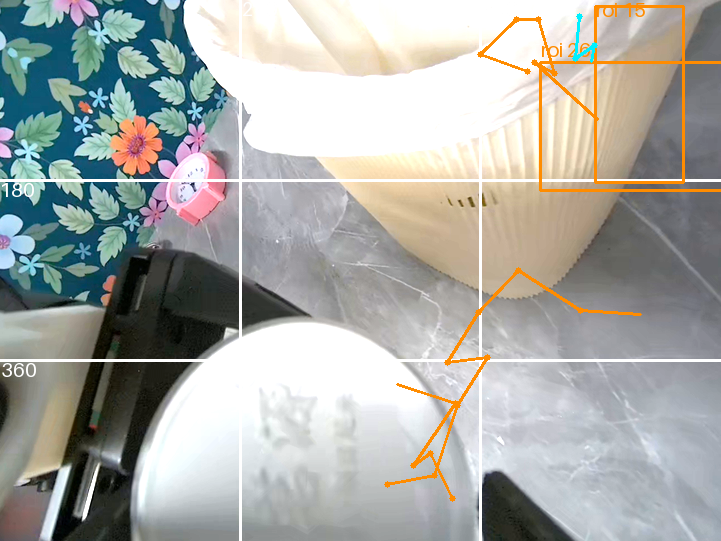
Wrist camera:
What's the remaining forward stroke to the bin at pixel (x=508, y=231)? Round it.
Looking down the gripper's axis, the fingertips are behind the bin at pixel (x=508, y=231) by 15 cm.
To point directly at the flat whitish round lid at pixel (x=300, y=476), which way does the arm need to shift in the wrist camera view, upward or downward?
As shown by the wrist cam, the gripper reaches the flat whitish round lid at pixel (x=300, y=476) in aim by moving up.
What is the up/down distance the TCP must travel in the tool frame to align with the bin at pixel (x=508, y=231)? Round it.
From the hand camera's perspective, the bin at pixel (x=508, y=231) is offset from the gripper centerline by 1 cm up.
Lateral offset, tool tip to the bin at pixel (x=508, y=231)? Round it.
The horizontal offset in the image from the tool tip to the bin at pixel (x=508, y=231) is 12 cm right.
